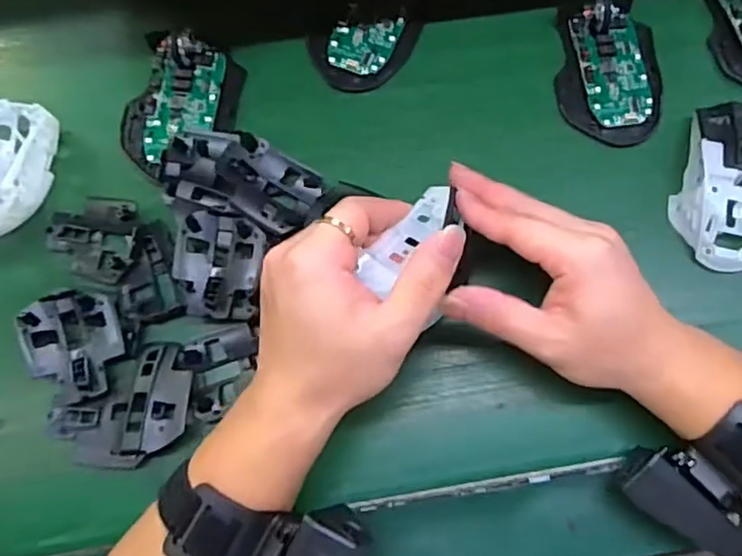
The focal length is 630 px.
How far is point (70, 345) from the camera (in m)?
0.373
